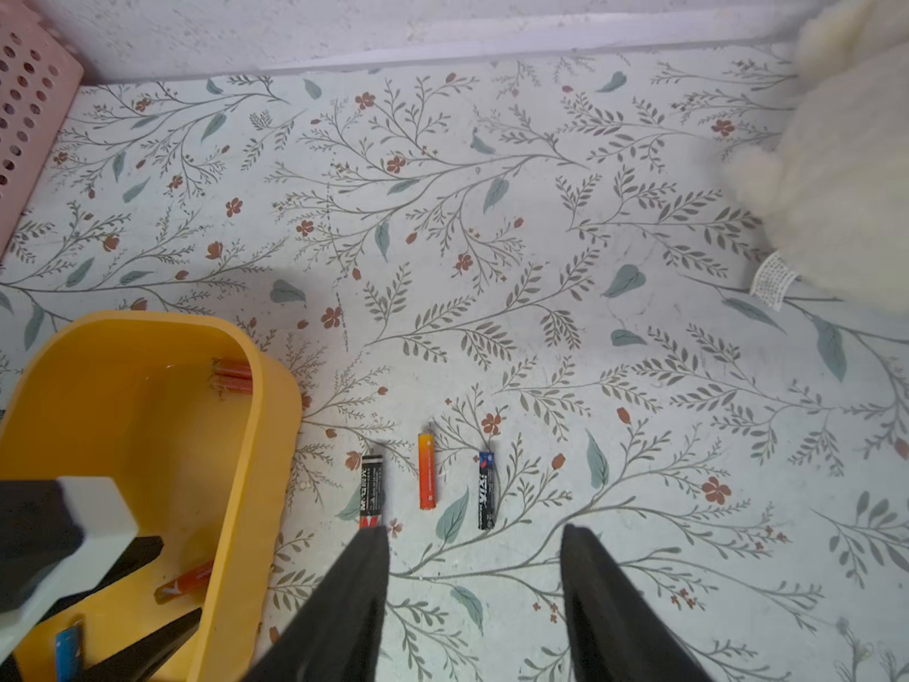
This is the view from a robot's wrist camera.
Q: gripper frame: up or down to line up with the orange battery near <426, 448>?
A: down
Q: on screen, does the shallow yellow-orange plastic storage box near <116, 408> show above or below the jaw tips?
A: above
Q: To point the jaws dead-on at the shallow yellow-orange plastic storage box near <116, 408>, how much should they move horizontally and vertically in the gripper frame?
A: left by 26.2 cm, down by 8.1 cm
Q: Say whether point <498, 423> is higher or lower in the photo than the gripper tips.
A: higher
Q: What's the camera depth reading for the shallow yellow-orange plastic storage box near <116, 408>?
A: 27.7 cm
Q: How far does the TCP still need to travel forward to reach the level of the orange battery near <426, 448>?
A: 12.8 cm
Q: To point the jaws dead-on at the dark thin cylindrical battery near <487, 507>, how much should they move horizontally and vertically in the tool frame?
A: right by 0.7 cm, down by 10.4 cm
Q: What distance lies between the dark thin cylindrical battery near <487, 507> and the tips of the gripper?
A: 14.6 cm
